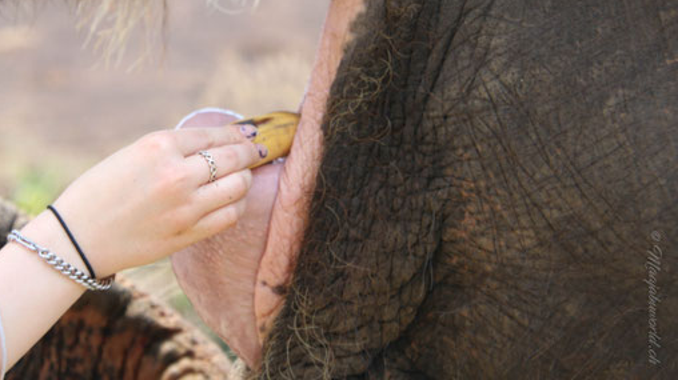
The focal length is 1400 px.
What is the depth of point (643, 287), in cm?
80.9
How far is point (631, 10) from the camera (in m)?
0.792
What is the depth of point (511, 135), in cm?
81.1
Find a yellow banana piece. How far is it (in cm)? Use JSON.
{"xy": [272, 134], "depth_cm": 88.4}
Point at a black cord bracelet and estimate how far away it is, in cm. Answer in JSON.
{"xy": [72, 240], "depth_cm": 81.7}
